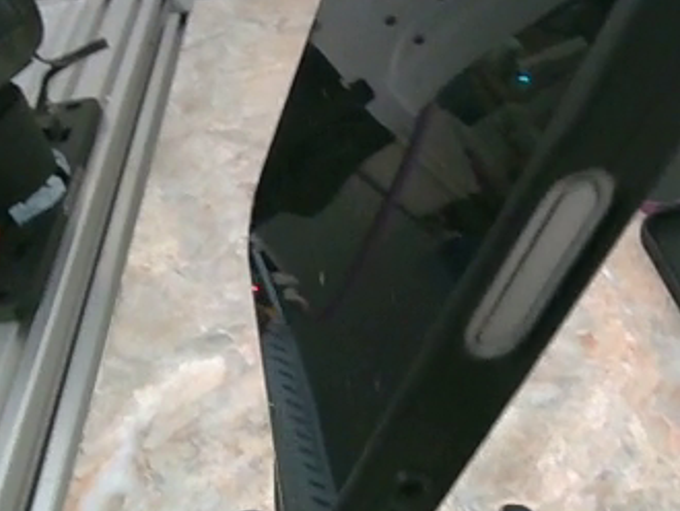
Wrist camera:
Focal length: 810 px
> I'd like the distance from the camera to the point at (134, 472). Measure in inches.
12.9 inches
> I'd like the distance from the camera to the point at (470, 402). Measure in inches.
3.2 inches
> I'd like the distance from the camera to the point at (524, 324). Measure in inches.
3.0 inches
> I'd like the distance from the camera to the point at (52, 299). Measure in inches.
16.2 inches
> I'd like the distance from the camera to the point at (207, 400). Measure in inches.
13.8 inches
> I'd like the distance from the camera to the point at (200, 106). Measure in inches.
21.1 inches
